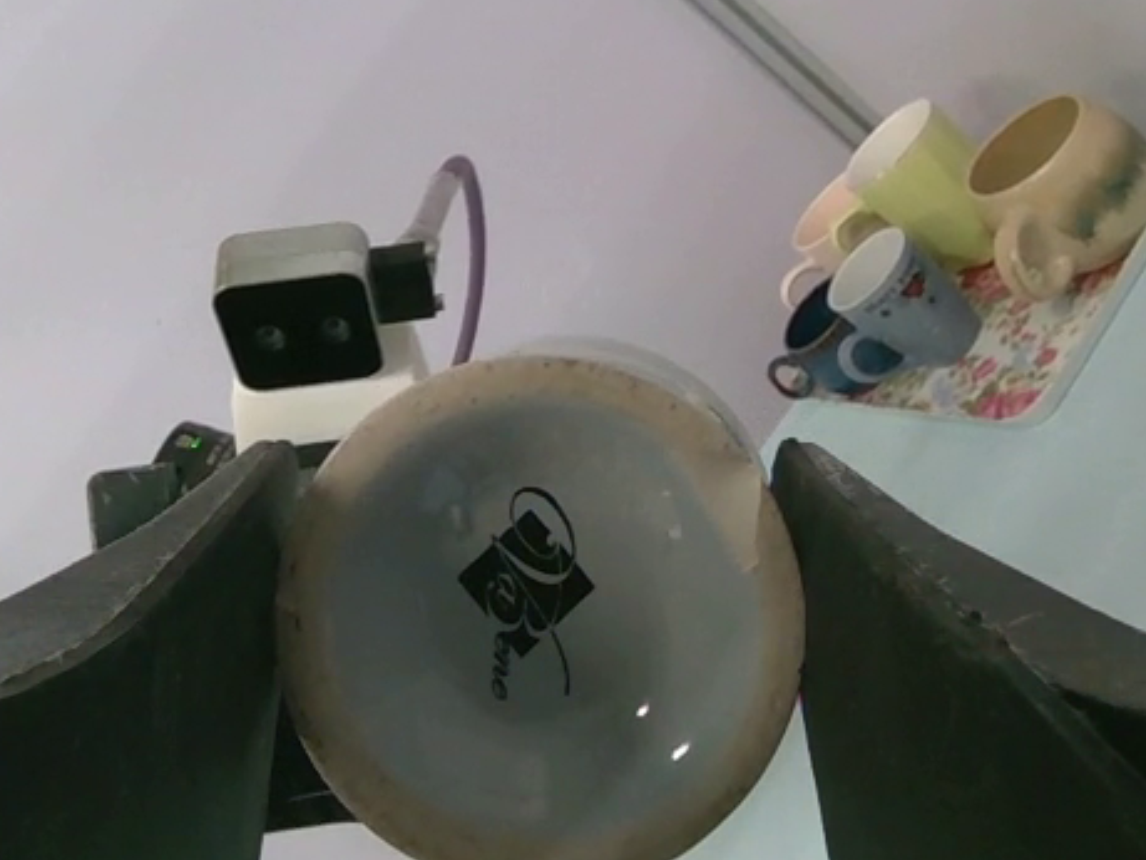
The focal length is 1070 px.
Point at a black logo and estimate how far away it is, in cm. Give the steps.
Position in the image: (528, 585)
Edge pixels: (483, 608), (589, 579)
Apparent size = √((589 − 483)² + (608 − 579)²) = 110 px
Physical size ≈ 1.3 cm
Distance = focal length × physical size ÷ apparent size = 1070 × 1.3 ÷ 110 = 12.6 cm
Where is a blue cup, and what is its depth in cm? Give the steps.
Position in the image: (836, 361)
Edge pixels: (789, 321), (856, 391)
Apparent size = √((856 − 789)² + (391 − 321)²) = 97 px
Physical size ≈ 7.7 cm
Distance = focal length × physical size ÷ apparent size = 1070 × 7.7 ÷ 97 = 84.9 cm
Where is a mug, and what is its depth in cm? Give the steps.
Position in the image: (1062, 177)
Edge pixels: (1017, 115), (1107, 264)
Apparent size = √((1107 − 1017)² + (264 − 115)²) = 174 px
Physical size ≈ 11.0 cm
Distance = focal length × physical size ÷ apparent size = 1070 × 11.0 ÷ 174 = 67.6 cm
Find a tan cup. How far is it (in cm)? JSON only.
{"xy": [836, 224], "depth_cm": 78.6}
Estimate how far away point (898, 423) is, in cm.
74.4
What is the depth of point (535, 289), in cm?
91.3
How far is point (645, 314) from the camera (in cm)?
93.8
